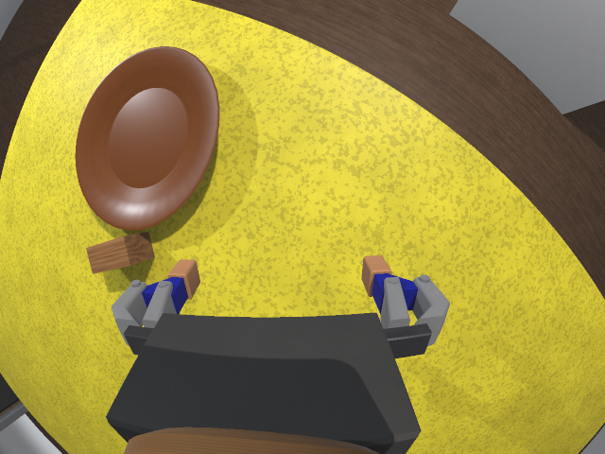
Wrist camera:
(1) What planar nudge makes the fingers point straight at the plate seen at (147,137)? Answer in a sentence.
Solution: Correction is 0.142 m to the left and 0.069 m up.
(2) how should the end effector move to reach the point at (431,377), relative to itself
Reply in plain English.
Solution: 0.152 m to the right, 0.168 m down and 0.043 m forward, relative to the hand.
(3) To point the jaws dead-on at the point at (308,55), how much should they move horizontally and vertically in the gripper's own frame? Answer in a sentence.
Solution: Jog 0.021 m to the right and 0.140 m up.
